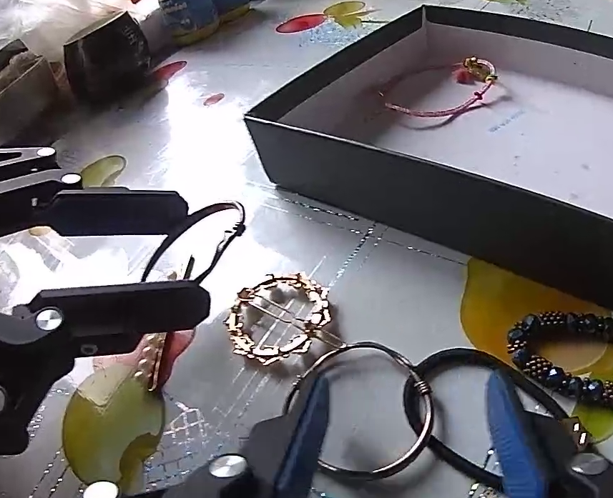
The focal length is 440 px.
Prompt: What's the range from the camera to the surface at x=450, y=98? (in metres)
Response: Estimated at 0.239 m.

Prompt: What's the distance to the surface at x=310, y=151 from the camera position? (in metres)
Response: About 0.179 m.

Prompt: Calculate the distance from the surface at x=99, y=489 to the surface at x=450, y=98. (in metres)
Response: Roughly 0.249 m in a straight line.

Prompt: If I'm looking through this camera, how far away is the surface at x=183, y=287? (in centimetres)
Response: Roughly 12.5 cm.

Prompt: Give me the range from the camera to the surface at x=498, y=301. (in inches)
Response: Roughly 5.7 in from the viewpoint.

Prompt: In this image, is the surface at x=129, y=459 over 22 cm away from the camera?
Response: Nope

